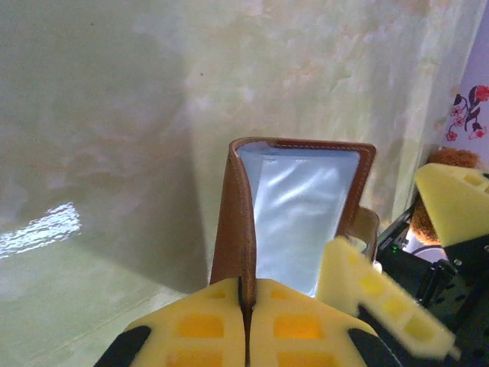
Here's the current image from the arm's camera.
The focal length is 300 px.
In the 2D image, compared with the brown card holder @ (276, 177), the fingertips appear lower.
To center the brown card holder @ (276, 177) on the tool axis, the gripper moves 0.013 m right and 0.006 m up.
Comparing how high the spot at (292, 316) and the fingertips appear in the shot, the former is lower.
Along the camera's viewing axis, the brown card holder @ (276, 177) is 0.140 m out.
